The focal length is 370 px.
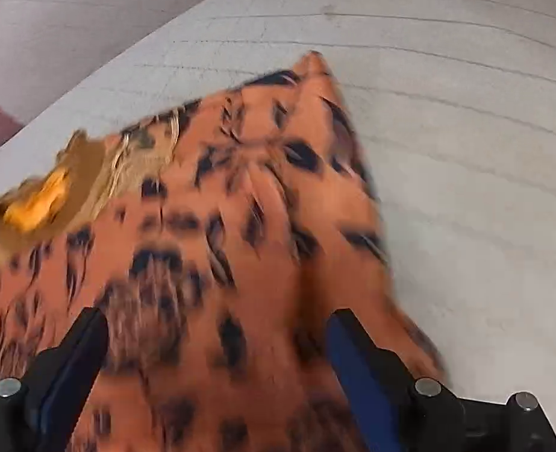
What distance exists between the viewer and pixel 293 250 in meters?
0.162

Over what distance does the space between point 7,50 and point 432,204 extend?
0.474 metres

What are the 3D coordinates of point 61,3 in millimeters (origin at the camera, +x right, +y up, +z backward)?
(-232, 252, -309)

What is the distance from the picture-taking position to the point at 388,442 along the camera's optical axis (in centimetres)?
7.0

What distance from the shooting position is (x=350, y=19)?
0.767ft

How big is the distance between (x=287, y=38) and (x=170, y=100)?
4.15 inches

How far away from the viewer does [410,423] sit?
2.82 inches

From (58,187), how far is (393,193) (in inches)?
9.63

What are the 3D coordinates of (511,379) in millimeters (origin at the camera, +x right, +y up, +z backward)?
(99, -63, -122)

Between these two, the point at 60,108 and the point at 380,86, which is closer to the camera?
the point at 380,86

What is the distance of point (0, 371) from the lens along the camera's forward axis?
0.650 feet

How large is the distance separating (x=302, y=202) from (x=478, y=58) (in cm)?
14.0

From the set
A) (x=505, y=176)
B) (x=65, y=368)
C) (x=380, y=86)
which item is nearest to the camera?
(x=65, y=368)

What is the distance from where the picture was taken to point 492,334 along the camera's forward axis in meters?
0.132

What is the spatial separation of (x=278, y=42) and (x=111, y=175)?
15.7 centimetres

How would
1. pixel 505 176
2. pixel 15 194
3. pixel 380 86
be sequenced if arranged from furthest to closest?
pixel 15 194 > pixel 380 86 > pixel 505 176

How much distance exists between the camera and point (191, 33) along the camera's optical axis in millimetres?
316

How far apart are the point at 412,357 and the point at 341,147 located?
10.2 centimetres

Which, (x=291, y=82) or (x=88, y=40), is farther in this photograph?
(x=88, y=40)

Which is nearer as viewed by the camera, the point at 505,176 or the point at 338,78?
the point at 505,176

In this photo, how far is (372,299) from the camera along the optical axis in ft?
0.476

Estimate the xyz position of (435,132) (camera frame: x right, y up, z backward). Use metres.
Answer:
(0.083, 0.046, -0.177)

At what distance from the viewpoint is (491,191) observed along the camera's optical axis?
0.509 feet
